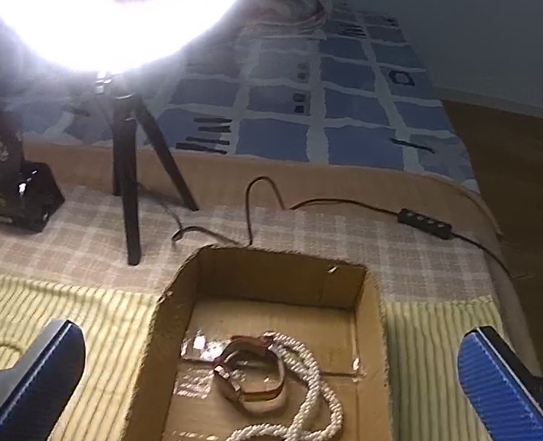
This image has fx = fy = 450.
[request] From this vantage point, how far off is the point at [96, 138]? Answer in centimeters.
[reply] About 67.4 cm.
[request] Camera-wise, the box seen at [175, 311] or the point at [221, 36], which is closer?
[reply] The box seen at [175, 311] is closest.
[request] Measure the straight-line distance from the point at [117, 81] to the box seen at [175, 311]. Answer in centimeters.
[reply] 22.9 cm
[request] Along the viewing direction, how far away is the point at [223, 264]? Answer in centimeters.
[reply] Looks like 41.8 cm.
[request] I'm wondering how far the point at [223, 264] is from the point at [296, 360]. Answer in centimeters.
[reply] It's about 11.1 cm.
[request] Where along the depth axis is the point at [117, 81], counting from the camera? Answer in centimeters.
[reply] Looks like 41.4 cm.
